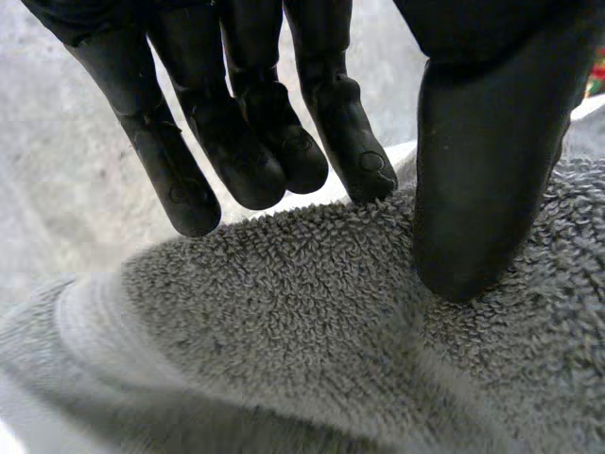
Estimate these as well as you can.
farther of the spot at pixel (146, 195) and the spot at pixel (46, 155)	The spot at pixel (146, 195)
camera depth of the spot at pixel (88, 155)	49.3 centimeters
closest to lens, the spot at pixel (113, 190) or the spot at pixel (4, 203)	The spot at pixel (4, 203)
